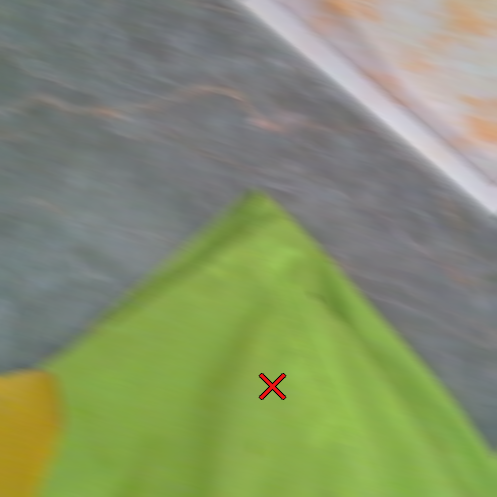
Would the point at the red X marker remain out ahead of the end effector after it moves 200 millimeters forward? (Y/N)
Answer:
N.
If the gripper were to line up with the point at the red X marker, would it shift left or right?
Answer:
Left.
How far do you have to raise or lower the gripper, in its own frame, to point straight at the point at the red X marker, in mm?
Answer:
Down by 153 millimeters.
